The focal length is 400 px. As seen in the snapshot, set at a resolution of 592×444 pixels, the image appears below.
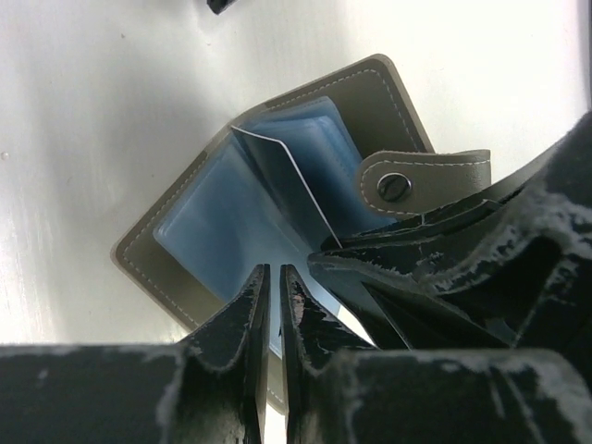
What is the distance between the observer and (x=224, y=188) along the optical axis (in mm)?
144

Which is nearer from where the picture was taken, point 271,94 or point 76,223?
point 76,223

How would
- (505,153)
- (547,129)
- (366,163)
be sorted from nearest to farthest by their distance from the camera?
(366,163)
(505,153)
(547,129)

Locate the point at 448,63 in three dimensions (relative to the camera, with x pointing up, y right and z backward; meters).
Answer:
(0.102, 0.097, -0.260)

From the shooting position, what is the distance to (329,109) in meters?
0.13

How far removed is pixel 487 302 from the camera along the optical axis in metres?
0.07

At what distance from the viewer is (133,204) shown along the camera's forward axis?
0.489ft

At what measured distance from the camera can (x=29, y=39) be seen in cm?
12.8

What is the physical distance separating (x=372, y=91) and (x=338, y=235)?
1.95 inches

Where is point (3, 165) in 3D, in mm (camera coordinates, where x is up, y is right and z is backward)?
(18, -95, -125)

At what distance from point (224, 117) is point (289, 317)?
10.6cm

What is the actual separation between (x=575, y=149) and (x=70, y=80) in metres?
0.15

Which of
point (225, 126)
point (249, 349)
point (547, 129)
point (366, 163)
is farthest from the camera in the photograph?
point (547, 129)

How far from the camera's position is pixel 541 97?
0.34m

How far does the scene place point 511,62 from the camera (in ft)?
1.00

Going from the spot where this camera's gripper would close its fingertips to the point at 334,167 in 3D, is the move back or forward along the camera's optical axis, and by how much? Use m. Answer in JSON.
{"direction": "back", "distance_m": 0.019}

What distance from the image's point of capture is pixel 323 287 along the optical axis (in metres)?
0.16

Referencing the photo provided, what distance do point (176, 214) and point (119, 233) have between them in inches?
1.17

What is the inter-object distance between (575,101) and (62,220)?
1.402 ft

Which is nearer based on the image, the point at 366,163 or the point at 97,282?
the point at 366,163

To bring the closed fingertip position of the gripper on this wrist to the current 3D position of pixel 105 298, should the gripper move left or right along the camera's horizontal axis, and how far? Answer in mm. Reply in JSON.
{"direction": "left", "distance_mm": 62}

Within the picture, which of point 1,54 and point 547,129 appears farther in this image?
point 547,129

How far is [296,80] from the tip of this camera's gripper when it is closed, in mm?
97

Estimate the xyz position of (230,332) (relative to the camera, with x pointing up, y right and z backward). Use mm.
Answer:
(-23, -14, -84)

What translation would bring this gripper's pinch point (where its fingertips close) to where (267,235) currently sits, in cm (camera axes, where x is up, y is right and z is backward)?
(1.4, -0.3, -0.7)

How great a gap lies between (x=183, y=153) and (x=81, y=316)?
7.2 centimetres

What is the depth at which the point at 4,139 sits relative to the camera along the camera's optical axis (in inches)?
4.91
